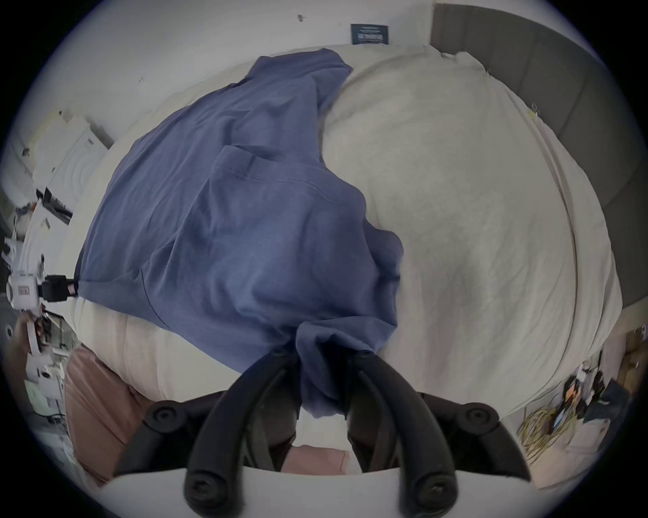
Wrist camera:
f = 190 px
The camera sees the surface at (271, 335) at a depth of 11 centimeters.
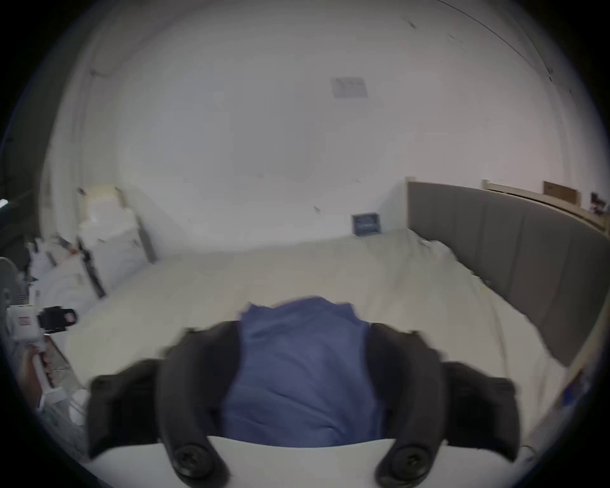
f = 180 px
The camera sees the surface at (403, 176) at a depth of 103 centimeters.
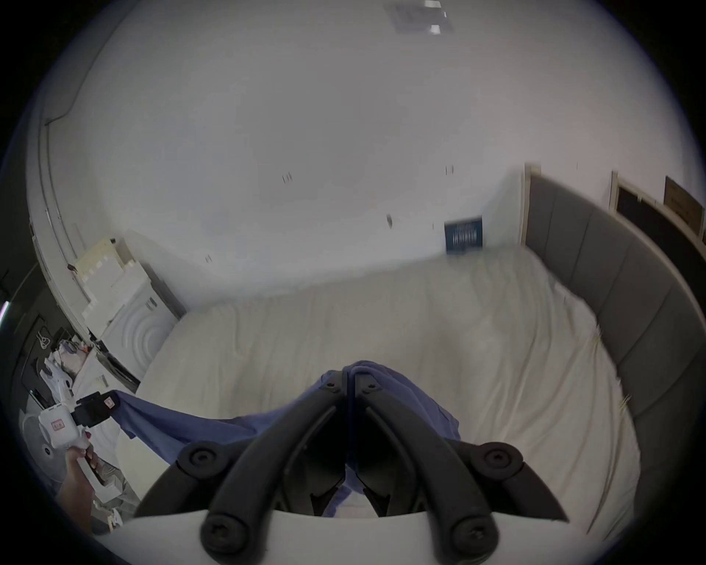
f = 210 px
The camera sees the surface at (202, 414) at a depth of 49 centimeters.
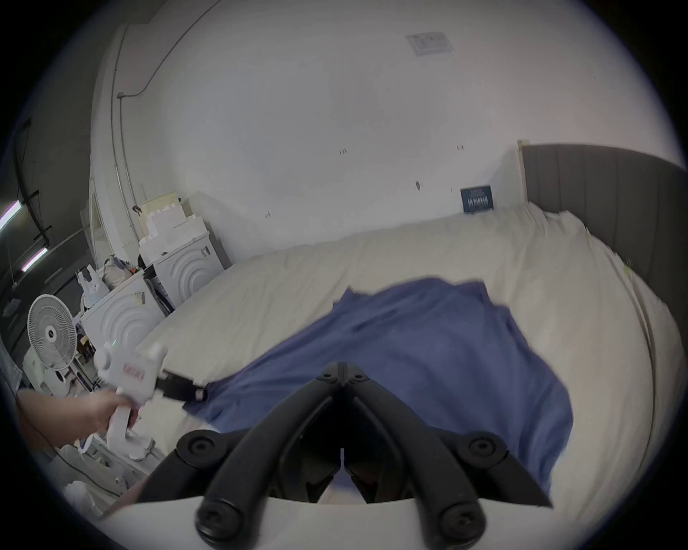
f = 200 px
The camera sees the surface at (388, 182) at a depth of 99 centimeters.
